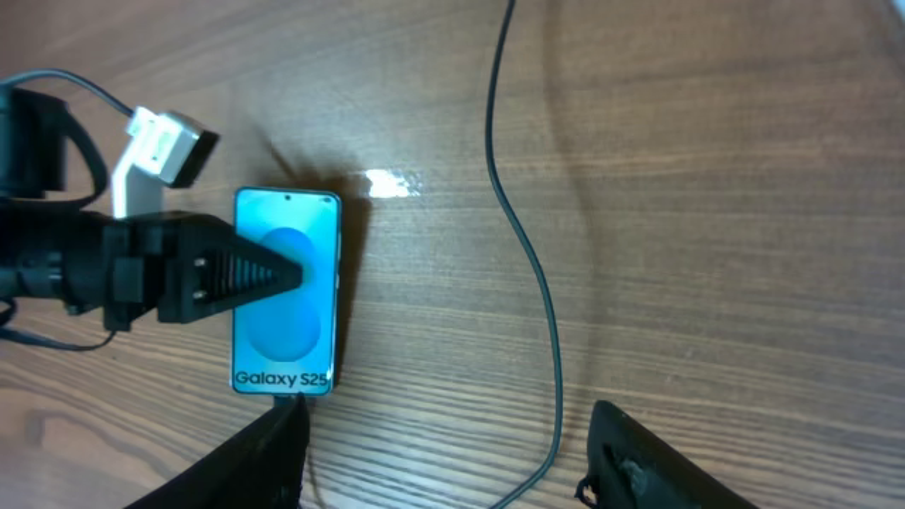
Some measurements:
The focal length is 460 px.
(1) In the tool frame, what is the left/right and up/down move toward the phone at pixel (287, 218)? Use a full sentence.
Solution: To line the gripper up with the phone at pixel (287, 218) in its own frame, it should move 10.6 cm left and 3.3 cm down.
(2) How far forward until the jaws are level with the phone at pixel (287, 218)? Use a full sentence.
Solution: Counting only the direction the gripper points, the phone is ahead of the jaw tips by 21.0 cm.
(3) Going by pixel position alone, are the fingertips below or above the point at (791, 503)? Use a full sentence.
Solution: In the camera image, the fingertips are above the point at (791, 503).
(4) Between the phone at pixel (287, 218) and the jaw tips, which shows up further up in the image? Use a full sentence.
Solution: In the image, the phone at pixel (287, 218) appears further up.
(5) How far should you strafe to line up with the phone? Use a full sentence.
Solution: Centering the tool tip on the phone calls for a sideways translation of 10.6 cm left.
